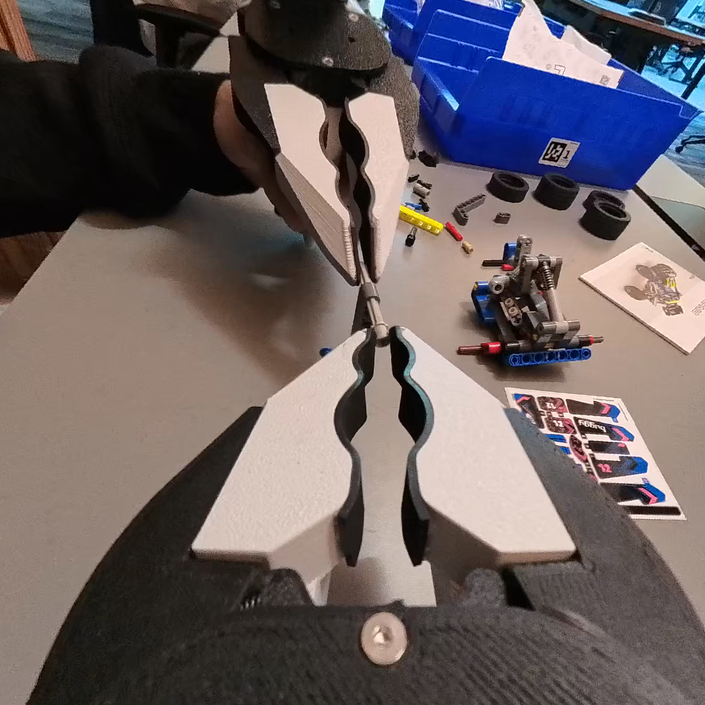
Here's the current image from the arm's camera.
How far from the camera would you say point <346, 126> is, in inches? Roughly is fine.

8 in

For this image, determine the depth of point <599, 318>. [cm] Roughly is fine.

30 cm

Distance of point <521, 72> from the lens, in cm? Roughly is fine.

39 cm

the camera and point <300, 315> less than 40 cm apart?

Yes

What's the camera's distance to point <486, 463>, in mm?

76 mm

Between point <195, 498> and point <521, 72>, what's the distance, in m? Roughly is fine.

0.48 m

